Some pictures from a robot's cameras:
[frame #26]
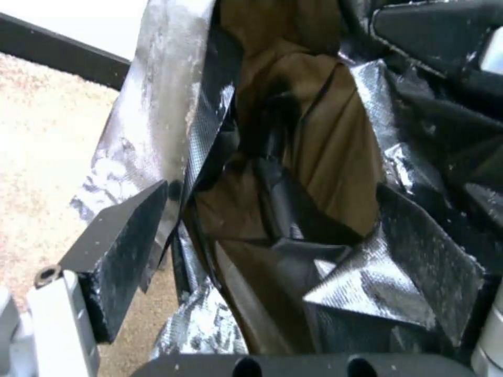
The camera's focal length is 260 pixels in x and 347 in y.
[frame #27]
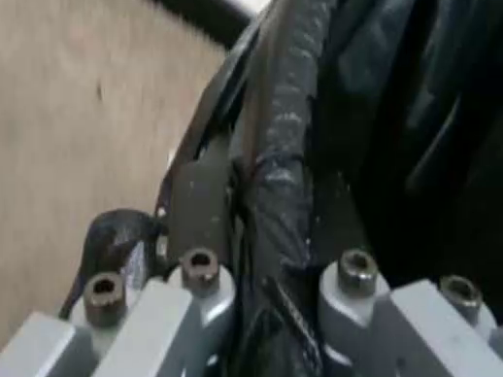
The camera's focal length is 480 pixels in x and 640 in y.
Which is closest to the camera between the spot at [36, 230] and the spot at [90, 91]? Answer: The spot at [36, 230], I think.
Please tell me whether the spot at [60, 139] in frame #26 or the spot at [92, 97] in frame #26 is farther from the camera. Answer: The spot at [92, 97] in frame #26 is further away.
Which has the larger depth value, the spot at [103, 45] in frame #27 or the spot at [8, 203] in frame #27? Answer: The spot at [103, 45] in frame #27 is the farther one.
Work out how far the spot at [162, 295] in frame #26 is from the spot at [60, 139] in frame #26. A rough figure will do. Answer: Best guess: 10 inches.
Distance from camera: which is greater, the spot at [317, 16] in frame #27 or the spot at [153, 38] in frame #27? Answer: The spot at [153, 38] in frame #27 is further away.
